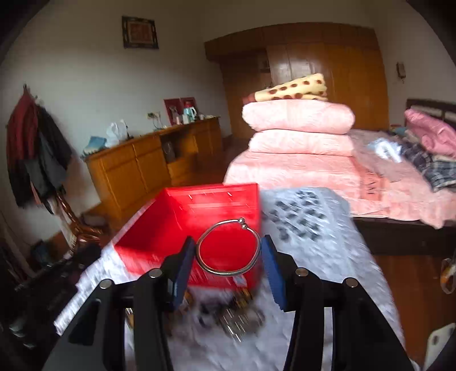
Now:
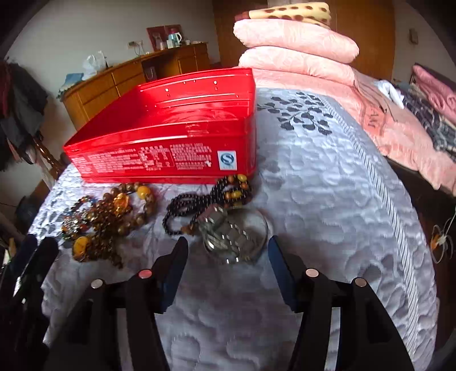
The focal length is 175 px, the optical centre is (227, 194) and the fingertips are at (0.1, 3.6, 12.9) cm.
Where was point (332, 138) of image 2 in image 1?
[319, 242]
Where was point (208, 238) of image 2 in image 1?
[227, 326]
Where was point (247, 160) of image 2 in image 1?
[253, 276]
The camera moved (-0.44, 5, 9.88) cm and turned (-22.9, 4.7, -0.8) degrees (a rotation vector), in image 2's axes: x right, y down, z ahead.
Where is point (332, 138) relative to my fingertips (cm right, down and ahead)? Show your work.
Same point in image 1: (319, 242)
Lens distortion: too large to triangulate
Depth by eye ≈ 20.5 cm
Right of the camera ≈ 14.6 cm
Down from the camera ≈ -7.9 cm
From the fingertips = (right, down, depth) − fingertips = (14.6, -7.9, 20.5) − (0.1, 3.6, 12.9) = (14.5, -11.5, 7.6) cm
Would closing now pinch that exact spot? no
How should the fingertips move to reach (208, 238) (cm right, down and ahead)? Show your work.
Same point in image 1: (227, 326)
Lens distortion: too large to triangulate
Depth by eye ≈ 11.5 cm
Right of the camera = (x − centre x) × depth / focal length = (208 − 227) × 11.5 / 175 = -1.2 cm
Down from the camera = (y − centre y) × depth / focal length = (238 − 194) × 11.5 / 175 = 2.9 cm
From the fingertips = (right, down, depth) − fingertips = (-1.2, 2.9, 11.5) − (0.1, 3.6, 12.9) = (-1.3, -0.7, -1.4) cm
Would closing now pinch that exact spot? maybe
